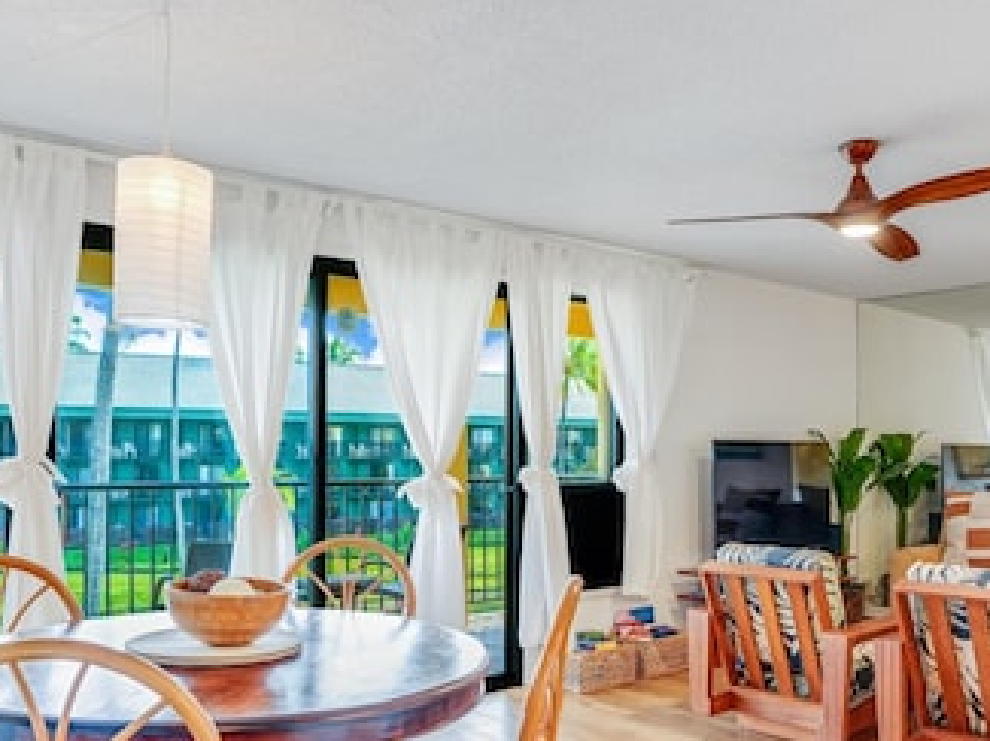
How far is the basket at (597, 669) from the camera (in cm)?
498.0
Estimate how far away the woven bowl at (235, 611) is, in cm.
210.5
